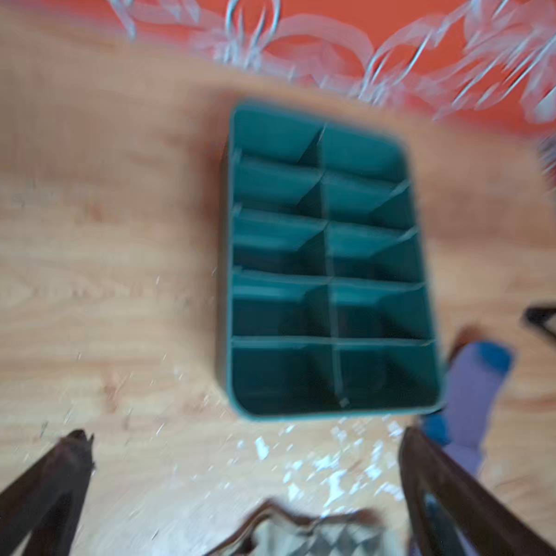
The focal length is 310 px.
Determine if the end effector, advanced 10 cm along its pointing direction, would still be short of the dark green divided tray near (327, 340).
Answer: yes
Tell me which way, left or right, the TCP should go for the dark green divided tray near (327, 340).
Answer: From what I can see, right.
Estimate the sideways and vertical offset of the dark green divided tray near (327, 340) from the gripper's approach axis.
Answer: It's 9.4 cm right and 11.9 cm down in the gripper's frame.
